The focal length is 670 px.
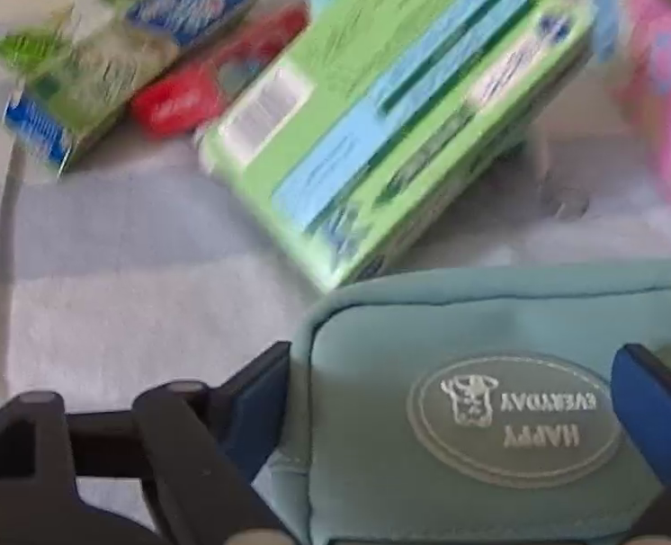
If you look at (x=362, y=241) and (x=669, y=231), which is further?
(x=669, y=231)

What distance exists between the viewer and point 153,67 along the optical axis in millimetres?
316

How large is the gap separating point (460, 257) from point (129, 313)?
119 millimetres

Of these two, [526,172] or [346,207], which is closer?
[346,207]

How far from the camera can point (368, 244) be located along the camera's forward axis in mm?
210

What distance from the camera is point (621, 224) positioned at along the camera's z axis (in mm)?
250

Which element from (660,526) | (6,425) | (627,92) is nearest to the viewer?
(660,526)

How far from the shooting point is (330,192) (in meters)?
0.22

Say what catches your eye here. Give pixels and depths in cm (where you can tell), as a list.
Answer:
- teal pouch [562, 332]
- striped sheet [24, 306]: 22.6 cm
- green box [402, 89]: 20.9 cm

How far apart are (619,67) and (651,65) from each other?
3.9 cm

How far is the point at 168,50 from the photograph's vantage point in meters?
0.33

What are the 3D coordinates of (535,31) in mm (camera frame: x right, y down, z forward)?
(61, -75, 194)

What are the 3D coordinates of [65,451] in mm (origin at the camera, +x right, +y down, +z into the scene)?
(-37, 24, 84)

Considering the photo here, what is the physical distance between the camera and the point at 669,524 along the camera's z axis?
60mm

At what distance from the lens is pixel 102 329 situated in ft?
0.72

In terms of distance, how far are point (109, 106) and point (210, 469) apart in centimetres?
24.5

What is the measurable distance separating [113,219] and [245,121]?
0.07 metres

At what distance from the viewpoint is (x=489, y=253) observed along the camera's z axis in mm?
242
